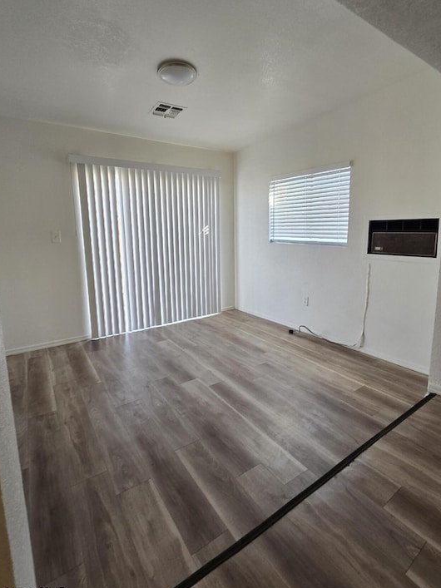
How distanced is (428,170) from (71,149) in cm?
350

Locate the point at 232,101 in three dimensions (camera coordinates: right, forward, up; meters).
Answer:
(0.11, 2.50, 1.80)

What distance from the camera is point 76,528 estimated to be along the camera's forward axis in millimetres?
1313

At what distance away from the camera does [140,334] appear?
363 centimetres

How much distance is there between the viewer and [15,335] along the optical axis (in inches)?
122

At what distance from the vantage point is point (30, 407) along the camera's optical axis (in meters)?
2.16

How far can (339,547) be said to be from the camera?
48.5 inches

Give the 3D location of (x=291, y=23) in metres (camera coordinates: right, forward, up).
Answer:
(0.41, 1.53, 1.57)

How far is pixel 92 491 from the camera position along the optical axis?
1487mm

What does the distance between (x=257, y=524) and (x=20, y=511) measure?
994 mm

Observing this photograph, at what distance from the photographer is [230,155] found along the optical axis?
4.19 m

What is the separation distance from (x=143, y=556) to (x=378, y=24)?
8.29ft

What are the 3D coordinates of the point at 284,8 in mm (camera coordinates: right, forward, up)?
(347, 1419, 1542)

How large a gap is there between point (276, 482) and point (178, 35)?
258cm

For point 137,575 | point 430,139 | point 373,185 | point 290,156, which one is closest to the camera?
point 137,575

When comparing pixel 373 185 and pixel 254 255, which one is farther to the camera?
pixel 254 255

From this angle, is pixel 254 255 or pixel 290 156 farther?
pixel 254 255

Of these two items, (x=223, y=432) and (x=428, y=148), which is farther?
(x=428, y=148)

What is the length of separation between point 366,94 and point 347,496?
3.06 meters

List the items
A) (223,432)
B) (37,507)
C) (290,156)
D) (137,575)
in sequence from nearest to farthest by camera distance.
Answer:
(137,575), (37,507), (223,432), (290,156)

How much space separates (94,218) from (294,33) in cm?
262

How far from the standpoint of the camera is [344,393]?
7.51 ft

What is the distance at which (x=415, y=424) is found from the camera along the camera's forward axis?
193 centimetres
